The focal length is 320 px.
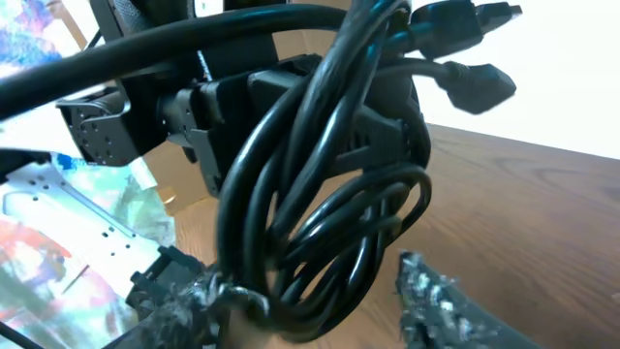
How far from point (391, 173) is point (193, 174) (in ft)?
3.081

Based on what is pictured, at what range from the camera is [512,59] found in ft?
2.136

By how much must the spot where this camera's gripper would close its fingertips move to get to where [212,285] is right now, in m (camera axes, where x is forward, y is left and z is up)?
(-0.016, 0.024, 0.006)

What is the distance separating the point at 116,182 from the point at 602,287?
1.058 meters

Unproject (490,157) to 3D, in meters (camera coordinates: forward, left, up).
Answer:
(0.686, -0.402, 0.034)

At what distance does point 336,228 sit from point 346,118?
0.043 meters

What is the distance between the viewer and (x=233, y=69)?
17.4 centimetres

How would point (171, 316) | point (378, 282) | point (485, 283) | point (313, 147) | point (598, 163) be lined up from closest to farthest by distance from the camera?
point (171, 316), point (313, 147), point (485, 283), point (378, 282), point (598, 163)

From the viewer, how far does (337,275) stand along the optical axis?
0.460ft

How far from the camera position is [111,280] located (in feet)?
1.193

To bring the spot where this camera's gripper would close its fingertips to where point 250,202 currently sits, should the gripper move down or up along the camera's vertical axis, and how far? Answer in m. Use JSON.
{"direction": "up", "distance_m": 0.025}

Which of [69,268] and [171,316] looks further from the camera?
[69,268]

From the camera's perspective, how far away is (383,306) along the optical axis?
0.441 meters

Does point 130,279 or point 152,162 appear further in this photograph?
point 152,162

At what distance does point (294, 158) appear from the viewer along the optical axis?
10.2 cm

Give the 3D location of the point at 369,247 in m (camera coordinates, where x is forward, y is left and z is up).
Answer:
(0.138, -0.027, -0.033)

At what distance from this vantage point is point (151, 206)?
0.975 m

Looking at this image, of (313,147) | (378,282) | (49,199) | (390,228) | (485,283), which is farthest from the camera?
(378,282)

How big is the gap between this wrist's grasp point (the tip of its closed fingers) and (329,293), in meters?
0.048

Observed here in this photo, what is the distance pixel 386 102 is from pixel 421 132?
0.066 feet

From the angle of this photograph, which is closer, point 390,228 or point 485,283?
point 390,228

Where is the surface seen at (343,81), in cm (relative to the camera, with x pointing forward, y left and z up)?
(9.9, -1.1, 2.9)

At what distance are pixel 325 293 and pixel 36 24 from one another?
1.039 meters

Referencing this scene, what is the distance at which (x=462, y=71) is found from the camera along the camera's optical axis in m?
0.138

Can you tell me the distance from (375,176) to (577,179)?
1.972 ft

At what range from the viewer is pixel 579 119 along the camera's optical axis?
1.915 ft

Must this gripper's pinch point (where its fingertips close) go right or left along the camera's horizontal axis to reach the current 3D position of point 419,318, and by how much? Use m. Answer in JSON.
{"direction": "right", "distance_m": 0.029}
